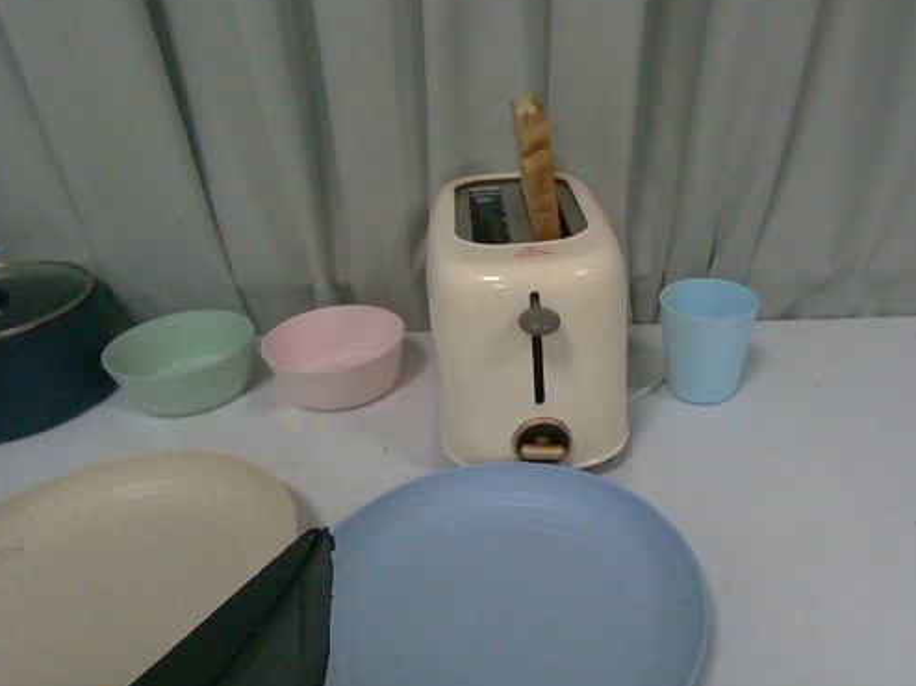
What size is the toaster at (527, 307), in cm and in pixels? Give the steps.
Actual size ~ 18.0 cm
Endpoints: (527, 212), (527, 460)
Size in pixels = 460 - 212 = 248 px
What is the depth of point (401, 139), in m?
0.60
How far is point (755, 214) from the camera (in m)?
0.64
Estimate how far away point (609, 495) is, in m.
0.47
